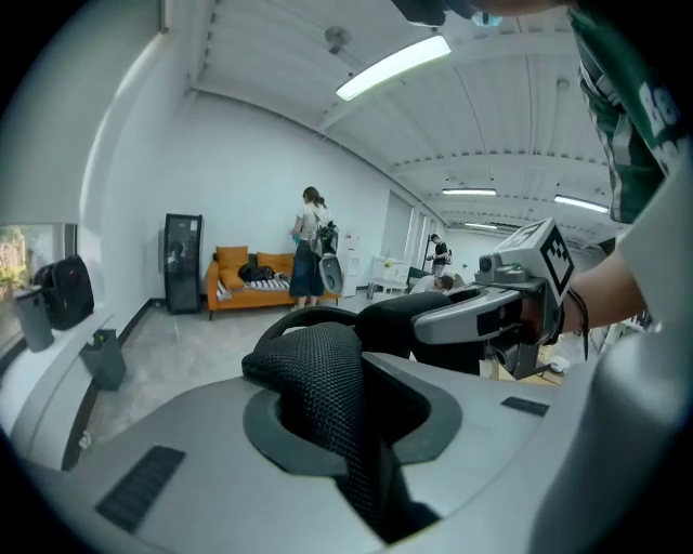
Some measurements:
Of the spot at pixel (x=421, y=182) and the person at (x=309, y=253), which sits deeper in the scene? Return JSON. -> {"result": "spot at pixel (x=421, y=182)"}
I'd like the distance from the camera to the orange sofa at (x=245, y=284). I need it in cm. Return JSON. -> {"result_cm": 176}
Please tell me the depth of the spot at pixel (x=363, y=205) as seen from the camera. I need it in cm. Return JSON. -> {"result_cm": 365}
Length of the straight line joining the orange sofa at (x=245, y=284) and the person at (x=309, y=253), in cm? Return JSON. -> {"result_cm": 86}
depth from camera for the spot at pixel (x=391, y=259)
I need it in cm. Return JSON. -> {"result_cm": 422}
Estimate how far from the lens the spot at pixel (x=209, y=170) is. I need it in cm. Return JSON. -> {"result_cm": 162}
